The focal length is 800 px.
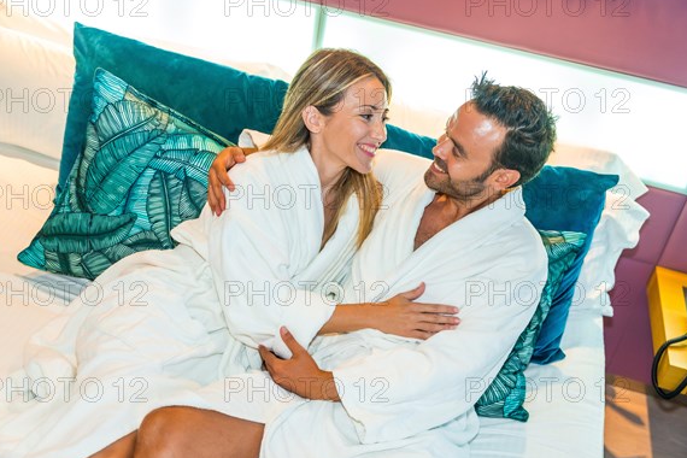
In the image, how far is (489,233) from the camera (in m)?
1.79

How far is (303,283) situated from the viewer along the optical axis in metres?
1.81

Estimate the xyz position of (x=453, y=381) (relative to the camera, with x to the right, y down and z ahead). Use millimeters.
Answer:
(225, 311, 1632)

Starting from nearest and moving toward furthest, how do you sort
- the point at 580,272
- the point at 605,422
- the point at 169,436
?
the point at 169,436 → the point at 580,272 → the point at 605,422

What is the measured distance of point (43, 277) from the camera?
2.05 m

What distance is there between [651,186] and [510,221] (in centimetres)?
87

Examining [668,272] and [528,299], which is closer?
[528,299]

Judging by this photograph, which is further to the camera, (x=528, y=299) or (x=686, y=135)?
(x=686, y=135)

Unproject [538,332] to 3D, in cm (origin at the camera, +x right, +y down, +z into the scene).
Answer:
(47, 25, 192)

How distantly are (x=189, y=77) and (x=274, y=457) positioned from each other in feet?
3.62

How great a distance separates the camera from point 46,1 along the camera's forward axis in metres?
2.72

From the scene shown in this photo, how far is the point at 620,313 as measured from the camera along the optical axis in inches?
104

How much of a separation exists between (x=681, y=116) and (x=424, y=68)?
77 cm

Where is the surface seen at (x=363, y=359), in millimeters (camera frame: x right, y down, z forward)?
(41, 271, 1655)

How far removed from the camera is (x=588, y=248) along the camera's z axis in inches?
83.9

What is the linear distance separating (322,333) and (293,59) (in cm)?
118

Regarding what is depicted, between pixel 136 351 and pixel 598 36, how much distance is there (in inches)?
61.6

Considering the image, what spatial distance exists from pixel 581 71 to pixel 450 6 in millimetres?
435

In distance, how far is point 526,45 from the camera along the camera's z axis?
7.78 feet

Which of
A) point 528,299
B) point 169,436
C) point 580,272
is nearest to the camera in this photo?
point 169,436

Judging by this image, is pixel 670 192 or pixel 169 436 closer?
pixel 169 436

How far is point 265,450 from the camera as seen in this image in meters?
1.53

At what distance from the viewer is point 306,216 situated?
1.77 m
